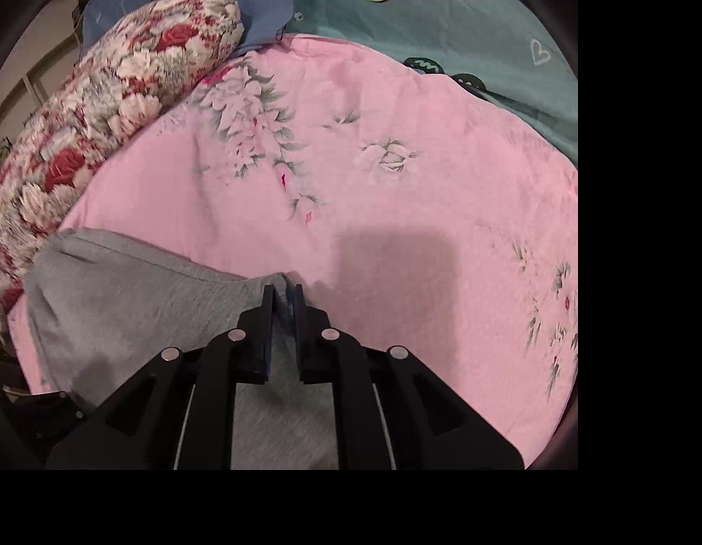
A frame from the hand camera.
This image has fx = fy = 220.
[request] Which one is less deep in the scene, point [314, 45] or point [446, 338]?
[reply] point [446, 338]
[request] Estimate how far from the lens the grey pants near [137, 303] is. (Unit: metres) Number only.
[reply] 0.135
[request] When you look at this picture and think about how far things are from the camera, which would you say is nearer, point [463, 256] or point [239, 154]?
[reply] point [463, 256]
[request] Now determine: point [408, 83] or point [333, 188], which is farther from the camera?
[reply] point [408, 83]
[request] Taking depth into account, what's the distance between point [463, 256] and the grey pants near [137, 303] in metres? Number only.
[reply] 0.256
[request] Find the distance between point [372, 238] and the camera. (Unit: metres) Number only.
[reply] 0.156
